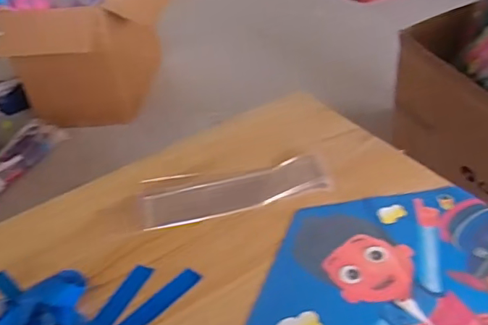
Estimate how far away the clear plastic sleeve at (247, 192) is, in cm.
95.5
